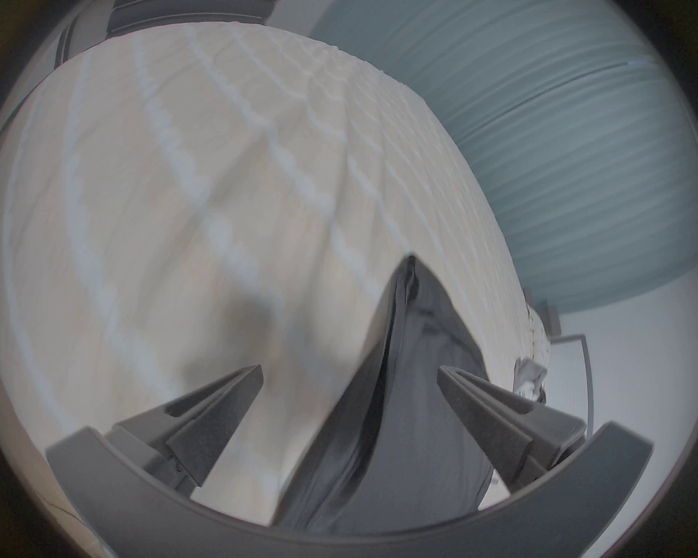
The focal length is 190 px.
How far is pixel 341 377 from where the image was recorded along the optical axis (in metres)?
0.120

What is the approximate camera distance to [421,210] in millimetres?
248

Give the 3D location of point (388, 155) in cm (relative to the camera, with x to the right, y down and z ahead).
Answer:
(5.8, -17.5, 23.7)

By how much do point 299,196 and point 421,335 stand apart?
169mm

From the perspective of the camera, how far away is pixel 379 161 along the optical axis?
21.4cm

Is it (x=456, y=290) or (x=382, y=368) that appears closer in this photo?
(x=382, y=368)

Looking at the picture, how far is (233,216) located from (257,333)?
70 millimetres

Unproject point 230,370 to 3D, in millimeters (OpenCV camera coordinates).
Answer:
(-61, 48, 83)

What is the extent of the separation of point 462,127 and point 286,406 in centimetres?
158.5

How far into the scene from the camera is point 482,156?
0.966 metres

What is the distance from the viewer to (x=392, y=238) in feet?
0.617

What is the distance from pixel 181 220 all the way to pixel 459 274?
34.0 centimetres

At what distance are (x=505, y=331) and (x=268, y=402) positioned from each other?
2.032ft

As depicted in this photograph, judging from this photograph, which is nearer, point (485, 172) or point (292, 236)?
point (292, 236)

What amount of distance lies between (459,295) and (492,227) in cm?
66.9

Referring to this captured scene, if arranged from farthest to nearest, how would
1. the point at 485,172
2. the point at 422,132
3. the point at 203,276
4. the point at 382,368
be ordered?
the point at 485,172 > the point at 422,132 > the point at 382,368 > the point at 203,276

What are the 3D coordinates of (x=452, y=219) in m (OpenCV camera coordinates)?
(0.201, -0.114, 0.326)

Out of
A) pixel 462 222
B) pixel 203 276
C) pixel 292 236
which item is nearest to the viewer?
pixel 203 276

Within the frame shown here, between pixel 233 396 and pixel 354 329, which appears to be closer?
pixel 233 396

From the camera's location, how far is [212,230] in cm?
9.1

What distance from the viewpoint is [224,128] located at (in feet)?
0.336

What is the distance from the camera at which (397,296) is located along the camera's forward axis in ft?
0.544

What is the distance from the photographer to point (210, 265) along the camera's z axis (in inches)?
3.46
